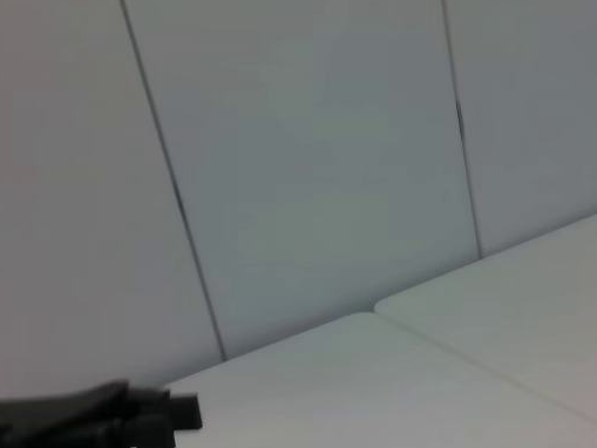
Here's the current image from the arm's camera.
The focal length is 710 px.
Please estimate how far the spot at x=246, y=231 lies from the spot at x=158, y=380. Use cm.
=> 20.3cm
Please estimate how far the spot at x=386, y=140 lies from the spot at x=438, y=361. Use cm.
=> 28.7cm
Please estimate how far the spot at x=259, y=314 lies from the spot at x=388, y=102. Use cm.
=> 30.3cm
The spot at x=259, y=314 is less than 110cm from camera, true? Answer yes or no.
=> yes
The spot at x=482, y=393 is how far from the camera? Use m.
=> 0.648m
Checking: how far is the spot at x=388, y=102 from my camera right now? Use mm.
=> 860mm
